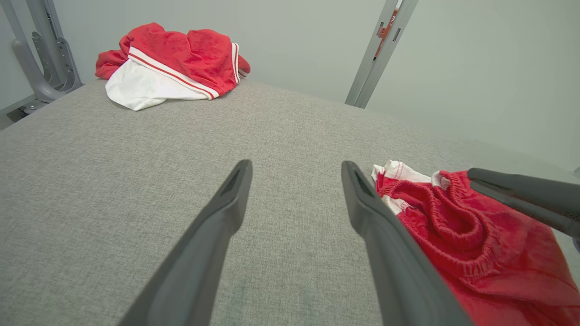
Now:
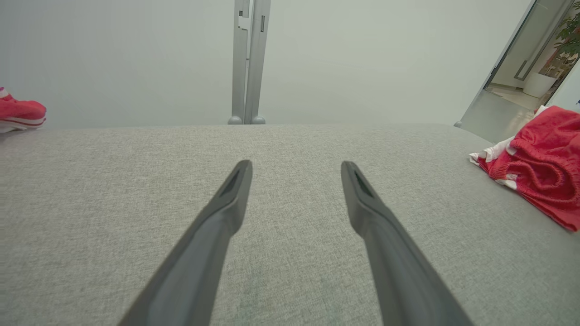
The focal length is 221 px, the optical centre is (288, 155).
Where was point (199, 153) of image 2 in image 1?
[347, 117]
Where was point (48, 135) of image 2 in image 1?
[260, 84]
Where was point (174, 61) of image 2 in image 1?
[319, 52]
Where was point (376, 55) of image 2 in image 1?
[498, 79]
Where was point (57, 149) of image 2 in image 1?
[270, 93]
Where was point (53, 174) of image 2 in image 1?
[275, 104]
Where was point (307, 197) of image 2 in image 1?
[417, 161]
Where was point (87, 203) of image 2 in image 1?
[297, 123]
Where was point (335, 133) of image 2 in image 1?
[440, 134]
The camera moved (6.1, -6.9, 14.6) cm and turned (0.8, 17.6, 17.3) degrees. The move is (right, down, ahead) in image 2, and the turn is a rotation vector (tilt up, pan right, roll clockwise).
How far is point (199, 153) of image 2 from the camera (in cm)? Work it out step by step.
Match in image 1: (347, 117)
Lens distortion: small
Corrected for the turn = (347, 117) rotated by (-0.8, -17.6, -17.3) degrees = (266, 116)
Shift in x = 266 - 199 = 67 px
Pixels from centre = 266 - 288 = -22 px
Depth = (focal length · move right - pixels from centre · move ahead) / shift = (221 · 6.1 - (-22) · 14.6) / 67 = (1348.1 - (-321.2)) / 67 = 1669.3 / 67 = 24.9 cm
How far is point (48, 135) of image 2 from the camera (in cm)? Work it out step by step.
Match in image 1: (260, 84)
Lens distortion: too large to triangulate
Depth by eye ≈ 24.4 cm
